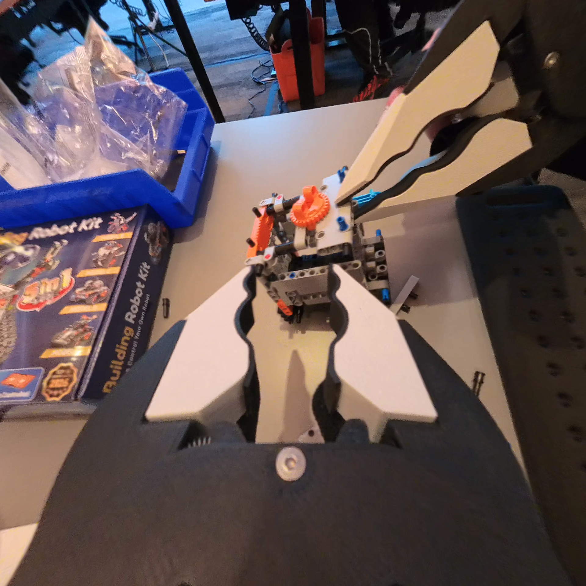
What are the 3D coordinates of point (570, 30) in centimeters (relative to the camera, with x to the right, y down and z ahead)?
(12.3, -11.7, 10.9)

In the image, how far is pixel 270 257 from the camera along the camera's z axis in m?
0.171

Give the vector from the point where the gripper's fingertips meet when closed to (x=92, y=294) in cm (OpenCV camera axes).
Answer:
(-20.2, 1.7, 9.6)

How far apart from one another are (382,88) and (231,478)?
2085 mm

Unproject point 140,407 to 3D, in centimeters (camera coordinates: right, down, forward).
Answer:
(-3.9, 3.0, 6.3)

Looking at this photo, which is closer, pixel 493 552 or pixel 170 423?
pixel 493 552

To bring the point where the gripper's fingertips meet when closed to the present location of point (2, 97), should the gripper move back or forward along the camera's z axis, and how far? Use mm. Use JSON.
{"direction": "forward", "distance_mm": 108}

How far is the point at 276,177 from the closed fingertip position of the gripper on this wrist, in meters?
0.266

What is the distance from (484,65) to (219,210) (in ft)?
1.013

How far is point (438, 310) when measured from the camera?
0.240 m

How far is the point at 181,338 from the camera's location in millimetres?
84

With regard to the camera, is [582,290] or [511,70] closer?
[511,70]

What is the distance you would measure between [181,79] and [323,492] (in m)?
0.491

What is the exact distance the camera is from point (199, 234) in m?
0.342

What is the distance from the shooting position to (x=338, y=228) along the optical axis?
0.518ft

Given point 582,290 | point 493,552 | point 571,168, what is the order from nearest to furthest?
1. point 493,552
2. point 582,290
3. point 571,168

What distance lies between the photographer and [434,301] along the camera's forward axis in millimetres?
245

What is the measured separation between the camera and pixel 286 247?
168 mm

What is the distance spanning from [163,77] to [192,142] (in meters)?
0.102

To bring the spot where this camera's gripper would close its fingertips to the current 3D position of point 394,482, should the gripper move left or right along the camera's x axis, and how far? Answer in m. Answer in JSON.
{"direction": "right", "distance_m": 0.019}

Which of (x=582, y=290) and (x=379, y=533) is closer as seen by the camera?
(x=379, y=533)

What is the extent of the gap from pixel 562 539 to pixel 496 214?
0.258 metres

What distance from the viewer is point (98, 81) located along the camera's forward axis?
0.321 m

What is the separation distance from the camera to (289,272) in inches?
7.24

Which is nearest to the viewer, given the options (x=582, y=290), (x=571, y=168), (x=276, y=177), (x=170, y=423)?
(x=170, y=423)

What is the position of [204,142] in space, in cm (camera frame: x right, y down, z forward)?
(-13.2, -22.7, 37.0)

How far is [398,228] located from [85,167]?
0.368 m
